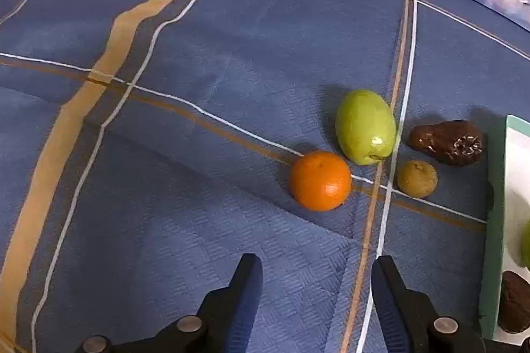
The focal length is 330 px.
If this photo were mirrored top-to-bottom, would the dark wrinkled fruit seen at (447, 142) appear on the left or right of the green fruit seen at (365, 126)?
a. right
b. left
a
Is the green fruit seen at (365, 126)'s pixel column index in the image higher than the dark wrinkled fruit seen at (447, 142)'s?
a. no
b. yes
a
